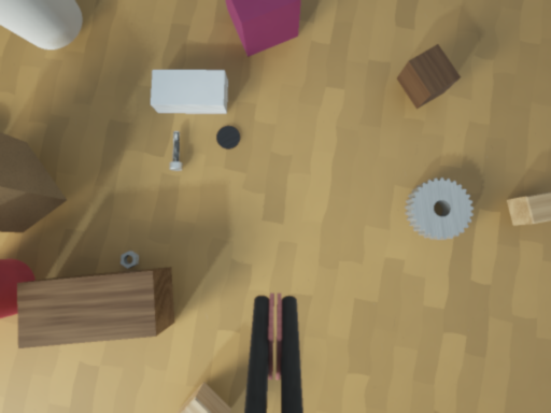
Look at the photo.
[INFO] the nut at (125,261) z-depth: 31.1 cm
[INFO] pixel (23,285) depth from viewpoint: 26.9 cm
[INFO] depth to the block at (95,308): 26.6 cm
